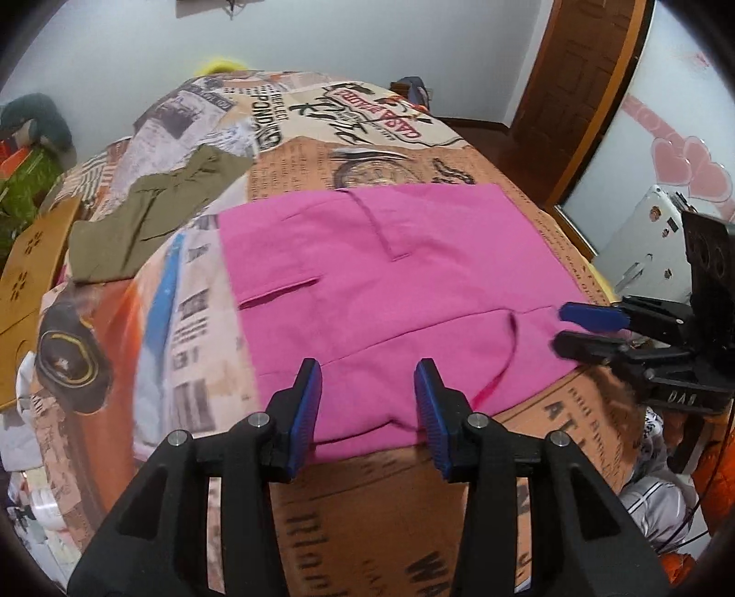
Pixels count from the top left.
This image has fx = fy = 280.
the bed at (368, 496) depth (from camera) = 0.095 m
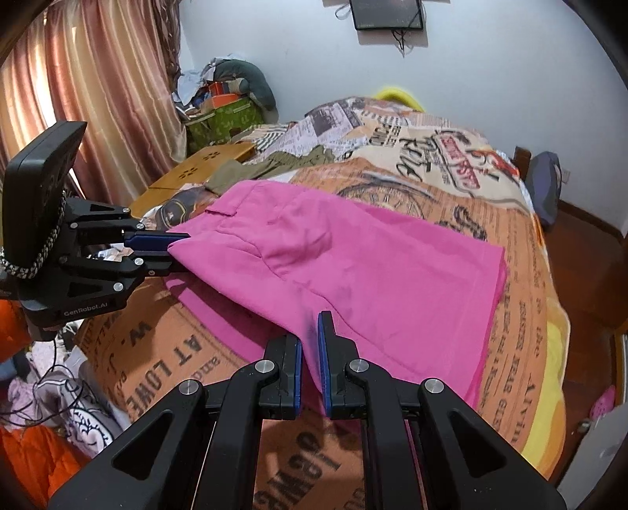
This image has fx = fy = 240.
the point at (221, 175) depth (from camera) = 0.572 m
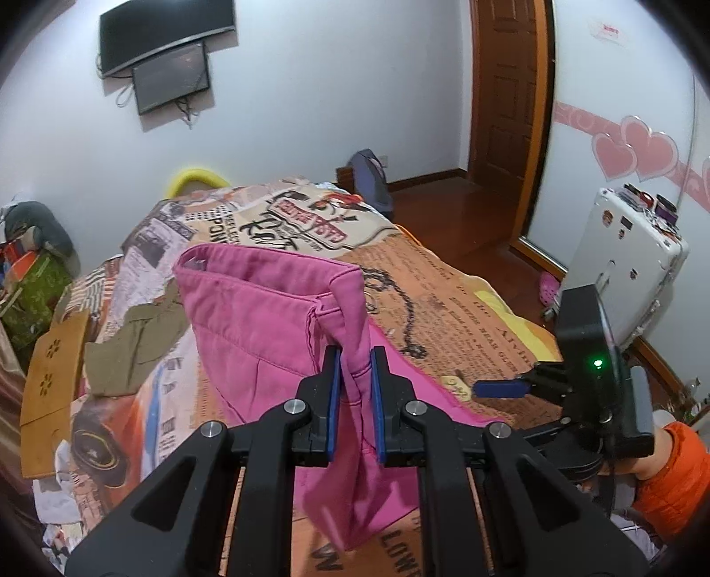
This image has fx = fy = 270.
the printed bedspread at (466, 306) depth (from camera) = 0.380 m
